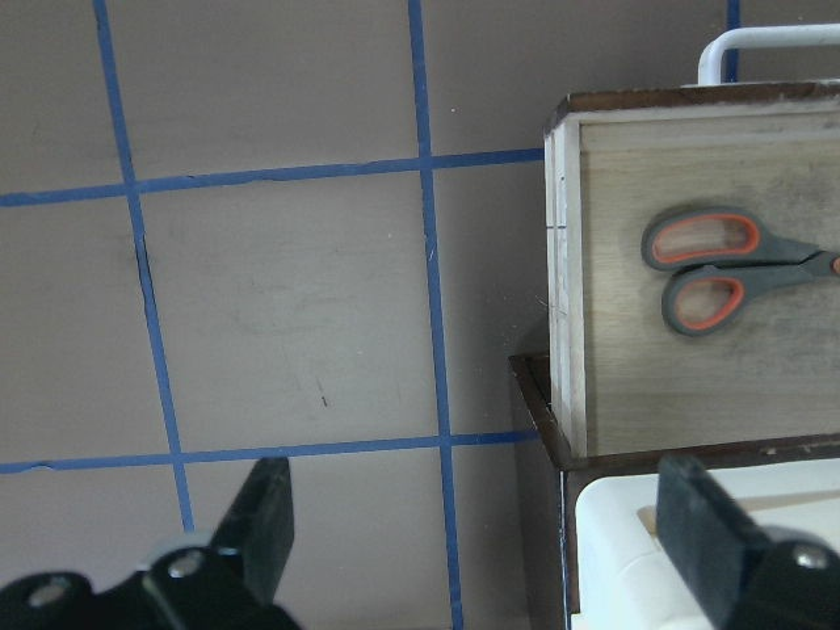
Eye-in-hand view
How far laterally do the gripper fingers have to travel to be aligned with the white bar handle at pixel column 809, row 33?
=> right 19.0 centimeters
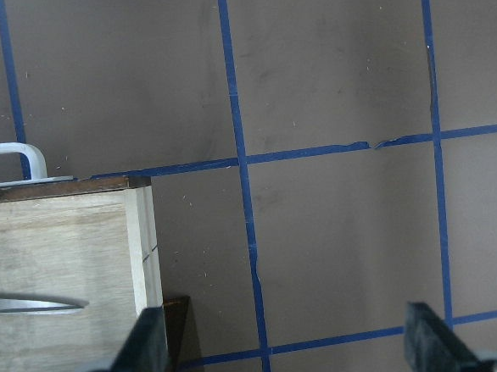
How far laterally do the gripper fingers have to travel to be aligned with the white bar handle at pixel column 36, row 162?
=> left 18.1 centimeters
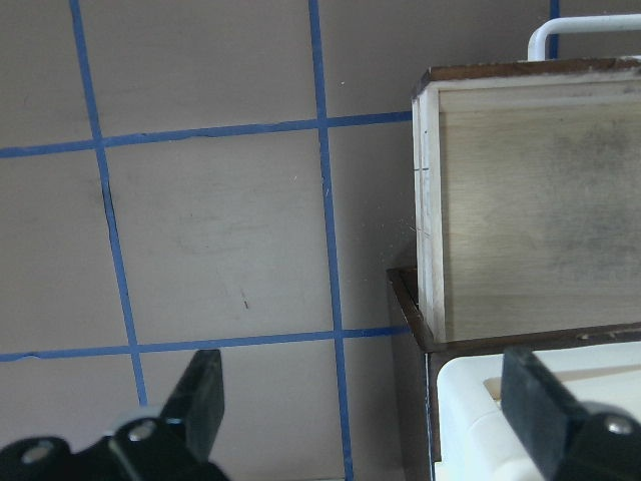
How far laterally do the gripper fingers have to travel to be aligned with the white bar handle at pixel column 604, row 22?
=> right 18.3 centimeters
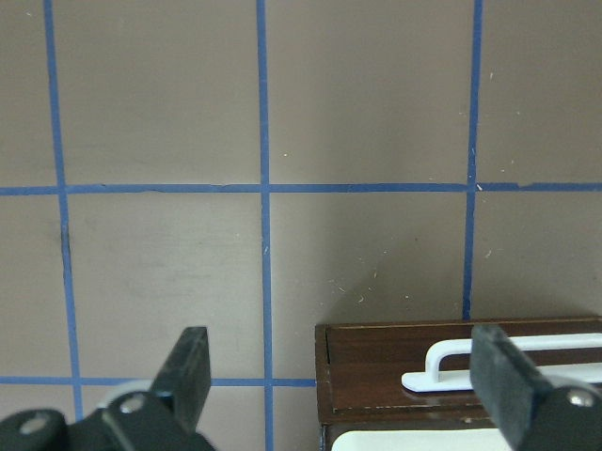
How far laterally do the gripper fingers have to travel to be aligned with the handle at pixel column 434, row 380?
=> right 8.7 centimeters
